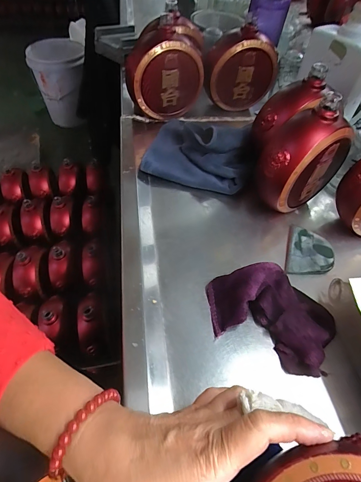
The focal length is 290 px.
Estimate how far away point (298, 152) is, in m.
0.361
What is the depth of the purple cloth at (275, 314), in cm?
32.5
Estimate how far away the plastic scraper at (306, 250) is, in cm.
39.5
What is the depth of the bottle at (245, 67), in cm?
57.6
